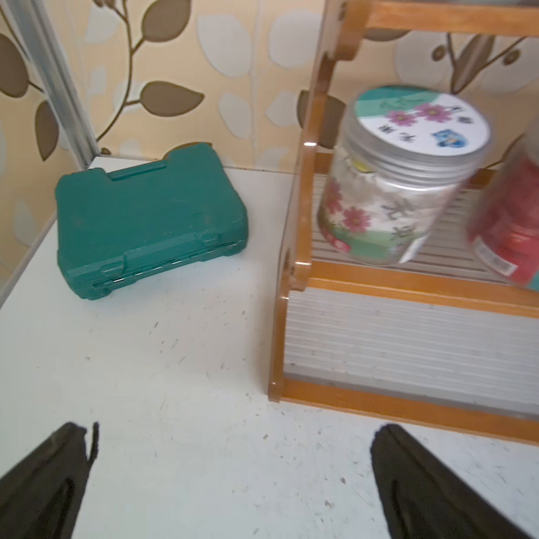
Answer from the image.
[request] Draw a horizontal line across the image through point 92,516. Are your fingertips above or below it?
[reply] above
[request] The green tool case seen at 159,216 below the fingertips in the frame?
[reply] no
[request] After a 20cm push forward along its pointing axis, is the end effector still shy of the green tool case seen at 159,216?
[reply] yes
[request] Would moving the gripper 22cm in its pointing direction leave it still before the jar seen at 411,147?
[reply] no
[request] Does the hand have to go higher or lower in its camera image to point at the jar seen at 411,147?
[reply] up
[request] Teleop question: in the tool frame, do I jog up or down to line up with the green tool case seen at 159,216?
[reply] down
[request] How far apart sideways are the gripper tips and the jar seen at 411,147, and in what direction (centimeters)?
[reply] right: 9.7cm
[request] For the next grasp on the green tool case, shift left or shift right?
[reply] left
